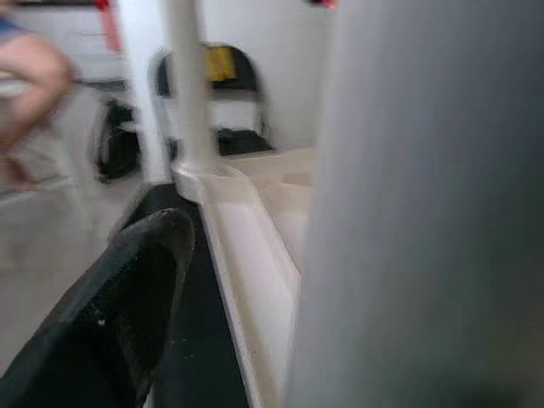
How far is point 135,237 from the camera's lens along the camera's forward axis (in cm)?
7.5

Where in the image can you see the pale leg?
[424, 204]

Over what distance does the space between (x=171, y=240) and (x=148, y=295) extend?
17mm

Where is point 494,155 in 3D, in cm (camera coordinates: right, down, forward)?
(4.1, -0.8, 6.4)

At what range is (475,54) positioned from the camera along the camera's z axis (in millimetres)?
64

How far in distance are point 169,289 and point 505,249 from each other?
69 mm

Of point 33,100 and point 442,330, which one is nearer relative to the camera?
point 442,330

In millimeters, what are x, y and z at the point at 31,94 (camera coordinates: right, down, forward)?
(-631, -272, 898)

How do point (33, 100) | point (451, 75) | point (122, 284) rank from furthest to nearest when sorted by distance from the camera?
point (33, 100) > point (451, 75) > point (122, 284)

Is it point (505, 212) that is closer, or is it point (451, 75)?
point (505, 212)

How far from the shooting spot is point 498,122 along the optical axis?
0.063 m

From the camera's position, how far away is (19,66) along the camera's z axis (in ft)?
2.872

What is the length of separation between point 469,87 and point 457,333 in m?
0.061

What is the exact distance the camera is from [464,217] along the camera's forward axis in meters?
0.068

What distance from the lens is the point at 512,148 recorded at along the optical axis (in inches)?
2.46

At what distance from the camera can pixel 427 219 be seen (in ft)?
0.240

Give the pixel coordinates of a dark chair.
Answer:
(216, 94)

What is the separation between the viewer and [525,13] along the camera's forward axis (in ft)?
0.203

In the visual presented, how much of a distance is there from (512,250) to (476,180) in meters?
0.015
